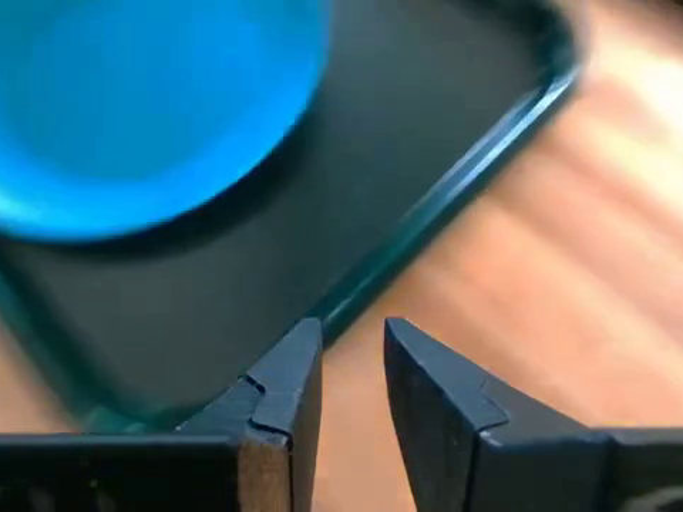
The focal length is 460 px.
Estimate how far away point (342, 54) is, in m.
0.29
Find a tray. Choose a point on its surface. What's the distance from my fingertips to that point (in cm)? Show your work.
Where the fingertips would meet: pixel (357, 337), depth ≈ 10.9 cm
Tray: pixel (143, 315), depth ≈ 23.8 cm
Ahead = object depth − fingertip depth = 23.8 − 10.9 = 12.9 cm
Right of the fingertips ≈ -9.8 cm
Down from the fingertips ≈ 1.1 cm
Straight-line distance = √(ahead² + right² + down²) = √(12.9² + (-9.8)² + 1.1²) = 16.2 cm
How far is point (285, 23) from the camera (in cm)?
28.0
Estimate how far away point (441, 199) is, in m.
0.23
